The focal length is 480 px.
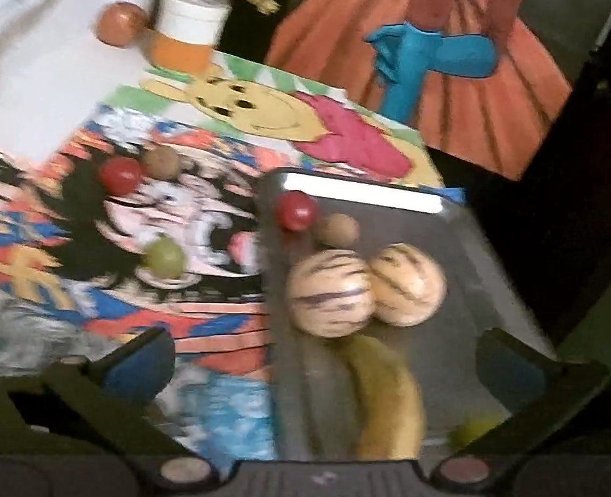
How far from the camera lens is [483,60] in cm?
81.7

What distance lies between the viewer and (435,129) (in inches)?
35.76

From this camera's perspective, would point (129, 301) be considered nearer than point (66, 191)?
Yes

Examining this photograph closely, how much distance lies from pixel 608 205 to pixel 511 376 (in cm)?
91.1

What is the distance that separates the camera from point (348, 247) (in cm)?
36.7

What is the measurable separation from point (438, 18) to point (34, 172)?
0.743m

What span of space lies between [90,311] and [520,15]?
2.873 feet

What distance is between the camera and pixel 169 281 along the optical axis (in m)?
0.280

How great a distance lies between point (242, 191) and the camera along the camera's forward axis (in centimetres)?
38.8

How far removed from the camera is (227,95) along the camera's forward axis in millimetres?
541

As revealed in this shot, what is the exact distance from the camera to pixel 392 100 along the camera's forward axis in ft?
2.882

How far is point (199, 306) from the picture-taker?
0.274 m

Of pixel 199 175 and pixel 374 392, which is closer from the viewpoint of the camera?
pixel 374 392

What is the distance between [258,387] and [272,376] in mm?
12

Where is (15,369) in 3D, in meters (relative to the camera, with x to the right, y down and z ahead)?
(-0.136, 0.058, 0.188)

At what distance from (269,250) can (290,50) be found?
0.627m

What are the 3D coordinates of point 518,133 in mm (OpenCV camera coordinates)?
(445, -236, 906)

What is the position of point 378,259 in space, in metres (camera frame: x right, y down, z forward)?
(0.046, 0.007, 0.297)

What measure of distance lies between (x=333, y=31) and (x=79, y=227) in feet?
2.219

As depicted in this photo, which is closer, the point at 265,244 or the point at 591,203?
the point at 265,244

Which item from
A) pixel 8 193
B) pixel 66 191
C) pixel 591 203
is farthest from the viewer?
pixel 591 203

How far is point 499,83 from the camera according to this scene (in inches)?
33.14

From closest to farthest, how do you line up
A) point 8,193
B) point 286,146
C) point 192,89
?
1. point 8,193
2. point 286,146
3. point 192,89
